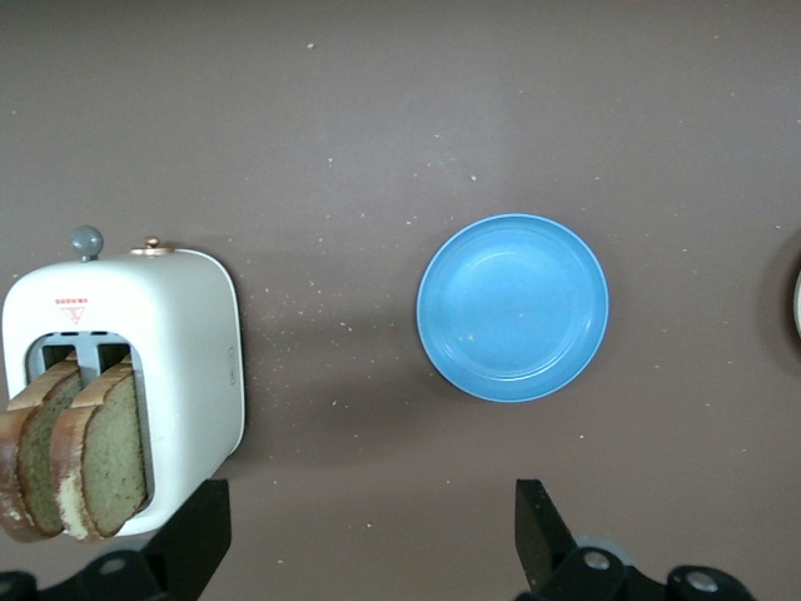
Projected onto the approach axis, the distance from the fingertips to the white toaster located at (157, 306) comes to 20cm.
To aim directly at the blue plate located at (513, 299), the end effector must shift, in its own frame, up.
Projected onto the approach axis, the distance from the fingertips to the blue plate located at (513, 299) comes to 36cm.
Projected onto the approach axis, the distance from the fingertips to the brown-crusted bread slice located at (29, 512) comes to 14cm.
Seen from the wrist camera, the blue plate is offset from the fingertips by 13cm to the right.
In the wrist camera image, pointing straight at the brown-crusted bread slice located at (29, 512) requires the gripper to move down.
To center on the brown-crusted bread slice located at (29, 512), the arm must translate left.
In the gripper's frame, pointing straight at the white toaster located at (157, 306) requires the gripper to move up.
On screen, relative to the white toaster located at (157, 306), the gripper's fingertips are lower.
